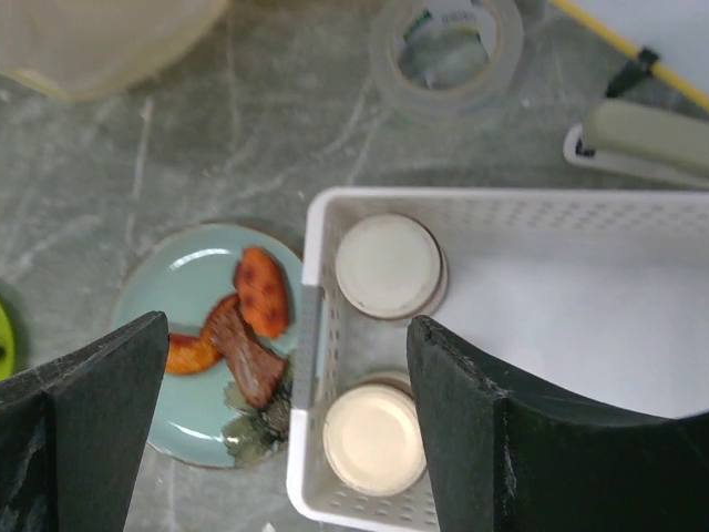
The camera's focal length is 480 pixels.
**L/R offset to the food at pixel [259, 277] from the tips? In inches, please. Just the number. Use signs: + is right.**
-1.2

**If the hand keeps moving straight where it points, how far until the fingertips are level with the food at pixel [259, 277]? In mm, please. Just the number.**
155

